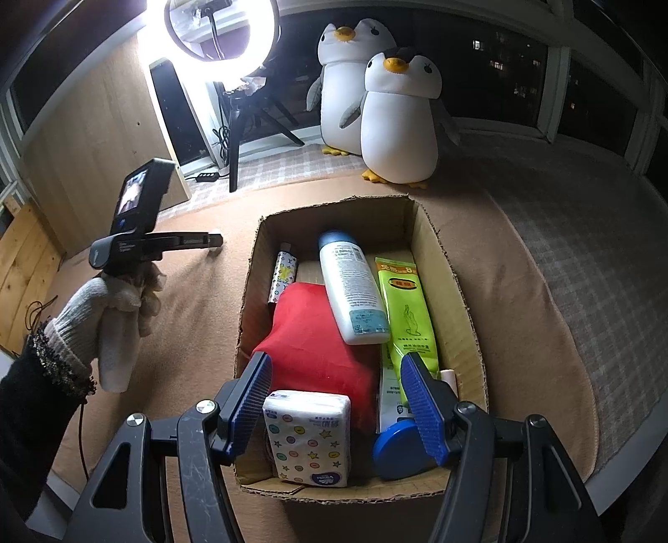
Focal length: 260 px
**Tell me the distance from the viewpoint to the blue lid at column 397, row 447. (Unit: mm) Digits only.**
152

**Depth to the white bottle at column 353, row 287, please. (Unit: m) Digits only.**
0.212

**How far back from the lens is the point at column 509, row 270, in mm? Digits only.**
261

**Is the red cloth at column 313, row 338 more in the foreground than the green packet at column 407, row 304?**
Yes.

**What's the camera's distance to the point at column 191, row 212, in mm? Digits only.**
423

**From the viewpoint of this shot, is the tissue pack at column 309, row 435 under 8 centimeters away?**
No.

